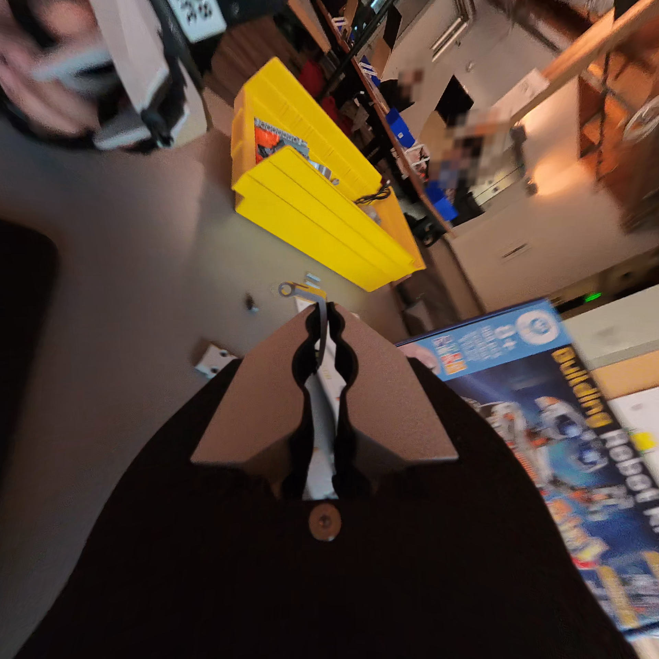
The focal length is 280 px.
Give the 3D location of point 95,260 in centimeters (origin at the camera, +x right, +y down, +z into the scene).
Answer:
(-15.7, -4.6, 18.5)

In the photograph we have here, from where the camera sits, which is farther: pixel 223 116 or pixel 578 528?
pixel 223 116

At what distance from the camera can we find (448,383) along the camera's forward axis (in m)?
0.339

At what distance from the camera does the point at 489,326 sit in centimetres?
35.6

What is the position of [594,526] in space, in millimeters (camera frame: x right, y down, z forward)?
(263, 195, 273)

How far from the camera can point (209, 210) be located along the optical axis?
11.39 inches

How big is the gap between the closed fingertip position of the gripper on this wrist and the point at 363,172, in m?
0.446

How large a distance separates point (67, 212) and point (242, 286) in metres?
0.131

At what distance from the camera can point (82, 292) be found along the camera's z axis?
171mm

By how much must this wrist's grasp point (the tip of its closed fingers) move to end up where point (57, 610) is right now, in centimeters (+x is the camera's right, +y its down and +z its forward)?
(-4.1, 5.7, -11.0)

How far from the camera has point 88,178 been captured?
207 millimetres

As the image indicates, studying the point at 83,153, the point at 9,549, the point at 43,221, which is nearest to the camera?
the point at 9,549

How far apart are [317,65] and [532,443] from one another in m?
4.820

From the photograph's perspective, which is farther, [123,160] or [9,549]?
[123,160]

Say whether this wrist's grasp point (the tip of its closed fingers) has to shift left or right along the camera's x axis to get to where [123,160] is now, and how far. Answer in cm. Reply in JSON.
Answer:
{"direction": "left", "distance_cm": 17.6}

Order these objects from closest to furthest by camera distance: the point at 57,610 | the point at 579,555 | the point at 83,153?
the point at 57,610, the point at 83,153, the point at 579,555

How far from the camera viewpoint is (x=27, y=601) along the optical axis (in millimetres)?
110

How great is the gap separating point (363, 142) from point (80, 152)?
520.3 cm

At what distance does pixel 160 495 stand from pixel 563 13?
24.061 ft

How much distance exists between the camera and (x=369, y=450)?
6.8 centimetres

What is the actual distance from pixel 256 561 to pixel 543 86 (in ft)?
13.057

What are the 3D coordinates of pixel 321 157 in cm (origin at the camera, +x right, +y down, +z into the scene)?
(-1.4, -28.8, 46.4)

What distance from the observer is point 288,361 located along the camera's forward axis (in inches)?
3.71

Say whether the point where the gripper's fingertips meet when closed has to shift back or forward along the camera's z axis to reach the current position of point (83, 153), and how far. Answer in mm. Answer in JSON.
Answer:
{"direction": "forward", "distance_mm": 61}

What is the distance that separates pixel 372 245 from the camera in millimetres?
384
